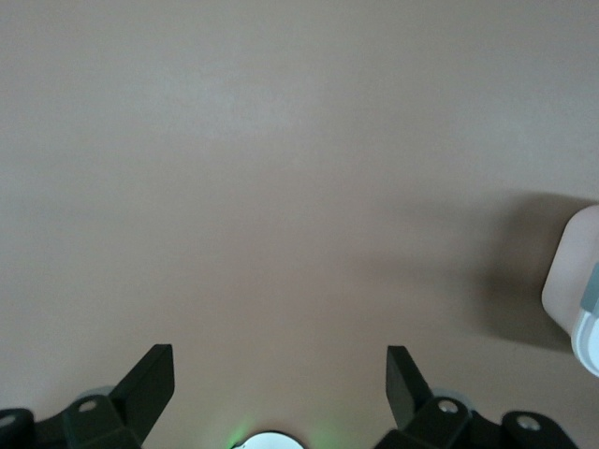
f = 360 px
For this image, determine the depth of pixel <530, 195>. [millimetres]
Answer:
534 millimetres
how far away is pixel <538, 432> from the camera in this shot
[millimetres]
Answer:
93 millimetres
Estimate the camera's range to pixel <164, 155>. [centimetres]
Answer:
57.9 centimetres
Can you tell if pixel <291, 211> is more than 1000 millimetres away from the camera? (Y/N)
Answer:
N
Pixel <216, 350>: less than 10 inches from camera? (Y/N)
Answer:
N
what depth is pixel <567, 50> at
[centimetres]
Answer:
49.5 centimetres
